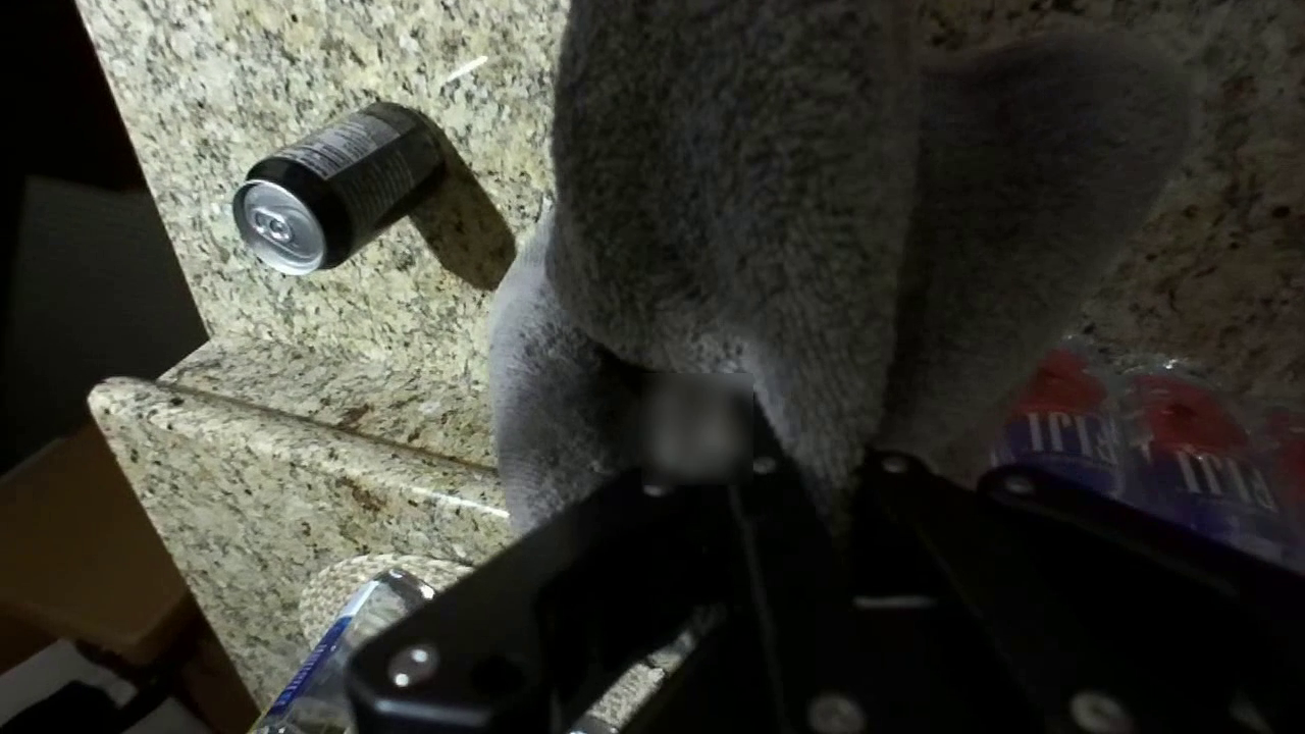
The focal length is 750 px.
More than 4 inches wide: is that true of the black can?
[A] No
[B] Yes
A
Please, the length of the black can?
[A] 8 inches
[B] 5 inches
[C] 14 inches
B
Need the closer of the black can and the cloth to the camera.
[A] the cloth
[B] the black can
A
Find the distance between the cloth located at (730, 184) and the black can located at (342, 184).
[A] 7 inches
[B] 12 inches
B
